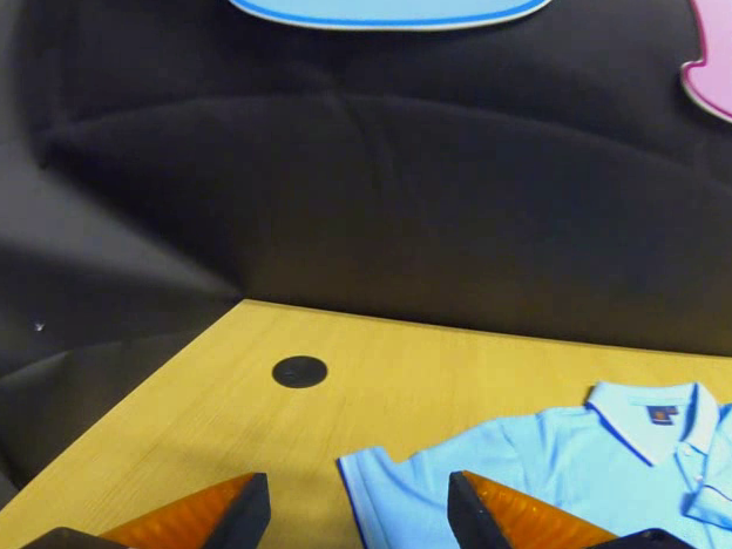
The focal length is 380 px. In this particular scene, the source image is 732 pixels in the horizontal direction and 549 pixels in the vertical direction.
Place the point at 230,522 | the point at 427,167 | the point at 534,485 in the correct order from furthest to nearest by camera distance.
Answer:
1. the point at 427,167
2. the point at 534,485
3. the point at 230,522

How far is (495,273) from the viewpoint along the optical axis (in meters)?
0.350

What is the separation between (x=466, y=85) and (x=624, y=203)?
177 mm

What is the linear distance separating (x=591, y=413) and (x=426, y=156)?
0.984ft

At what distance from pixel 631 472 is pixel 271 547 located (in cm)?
27.5

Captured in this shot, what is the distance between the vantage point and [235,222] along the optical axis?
36.9 centimetres

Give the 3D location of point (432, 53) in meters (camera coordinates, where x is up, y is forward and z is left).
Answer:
(0.194, 0.239, -0.050)

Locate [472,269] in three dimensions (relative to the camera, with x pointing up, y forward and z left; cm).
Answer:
(0.7, 35.2, -10.2)

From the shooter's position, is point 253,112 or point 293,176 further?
point 293,176

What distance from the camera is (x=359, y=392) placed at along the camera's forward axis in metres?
0.308

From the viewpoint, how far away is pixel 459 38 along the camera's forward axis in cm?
22.7

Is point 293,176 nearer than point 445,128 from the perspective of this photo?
No

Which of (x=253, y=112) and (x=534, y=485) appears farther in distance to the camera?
(x=253, y=112)

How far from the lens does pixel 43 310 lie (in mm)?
345

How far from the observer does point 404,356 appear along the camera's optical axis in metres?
0.365

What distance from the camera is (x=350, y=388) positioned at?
31.3cm

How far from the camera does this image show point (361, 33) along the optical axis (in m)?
0.236

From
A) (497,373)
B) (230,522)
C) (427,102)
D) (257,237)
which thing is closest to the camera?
(230,522)

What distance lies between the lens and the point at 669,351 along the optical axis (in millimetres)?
362

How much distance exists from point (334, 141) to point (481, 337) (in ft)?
0.916

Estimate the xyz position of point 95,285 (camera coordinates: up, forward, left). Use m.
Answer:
(-0.006, 0.374, 0.331)

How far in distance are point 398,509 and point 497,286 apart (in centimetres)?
25.2

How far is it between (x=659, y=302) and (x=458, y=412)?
0.871 feet
